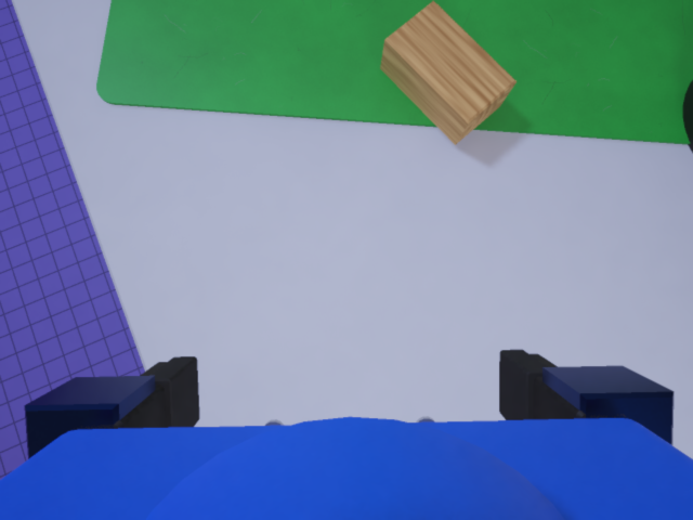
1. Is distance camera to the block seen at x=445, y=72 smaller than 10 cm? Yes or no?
No
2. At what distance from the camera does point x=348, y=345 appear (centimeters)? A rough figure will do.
25 cm
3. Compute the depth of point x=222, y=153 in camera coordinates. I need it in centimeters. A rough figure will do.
27 cm
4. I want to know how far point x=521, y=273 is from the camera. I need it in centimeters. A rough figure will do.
26 cm
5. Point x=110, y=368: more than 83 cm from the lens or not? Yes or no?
Yes
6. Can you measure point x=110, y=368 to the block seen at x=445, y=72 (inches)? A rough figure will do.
44 in
